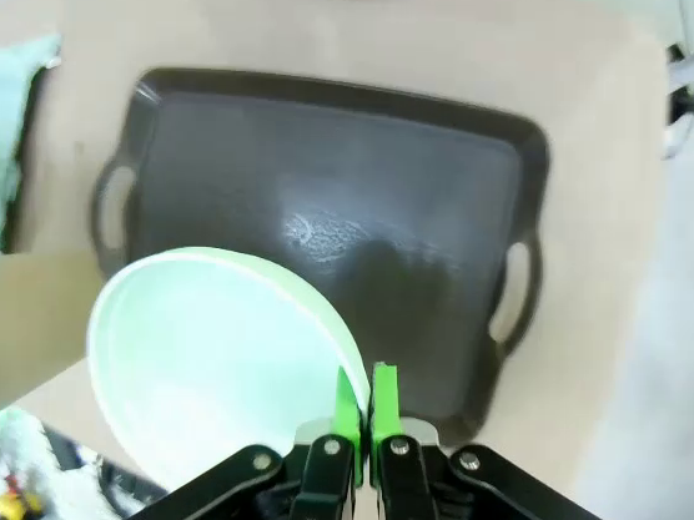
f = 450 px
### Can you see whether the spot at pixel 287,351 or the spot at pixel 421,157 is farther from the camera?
the spot at pixel 421,157

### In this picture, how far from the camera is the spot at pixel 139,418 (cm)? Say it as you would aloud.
seventeen centimetres

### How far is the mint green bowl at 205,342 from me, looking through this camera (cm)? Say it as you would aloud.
sixteen centimetres

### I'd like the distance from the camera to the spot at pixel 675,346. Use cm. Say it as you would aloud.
one hundred seventeen centimetres

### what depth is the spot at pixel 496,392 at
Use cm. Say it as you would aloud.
thirty-eight centimetres

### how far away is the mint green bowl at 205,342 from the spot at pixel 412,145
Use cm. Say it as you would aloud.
twenty-eight centimetres

